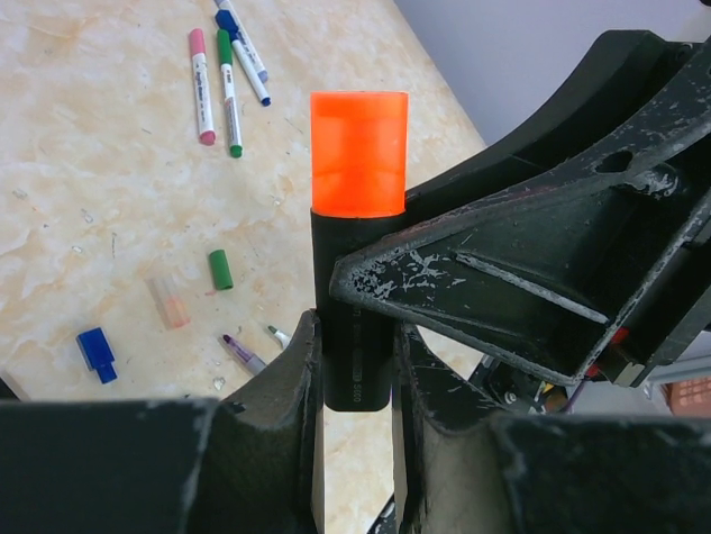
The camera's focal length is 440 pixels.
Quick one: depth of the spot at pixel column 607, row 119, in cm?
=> Roughly 13.4 cm from the viewpoint.
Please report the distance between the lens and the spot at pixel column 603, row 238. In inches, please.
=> It's about 4.9 in away.
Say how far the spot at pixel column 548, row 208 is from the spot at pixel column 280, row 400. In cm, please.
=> Around 8.7 cm.
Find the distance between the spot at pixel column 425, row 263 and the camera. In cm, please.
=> I'd estimate 12.2 cm.
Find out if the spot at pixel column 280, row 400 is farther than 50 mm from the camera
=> Yes
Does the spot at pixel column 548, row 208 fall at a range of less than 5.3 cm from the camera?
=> No
